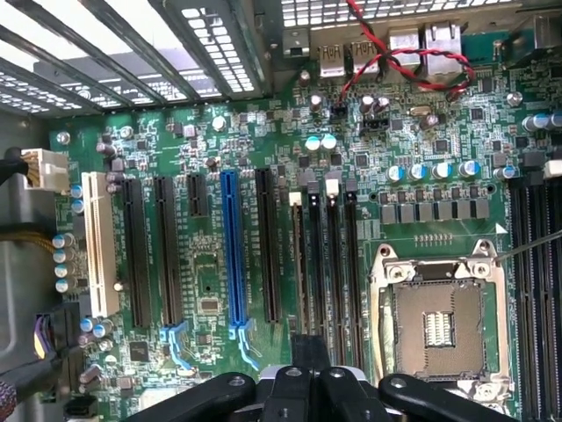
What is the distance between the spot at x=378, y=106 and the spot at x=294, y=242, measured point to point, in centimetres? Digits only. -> 9.0
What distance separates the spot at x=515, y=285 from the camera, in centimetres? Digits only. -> 19.7
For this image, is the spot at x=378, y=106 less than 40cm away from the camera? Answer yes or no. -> yes
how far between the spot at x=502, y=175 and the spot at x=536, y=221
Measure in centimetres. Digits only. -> 3.2
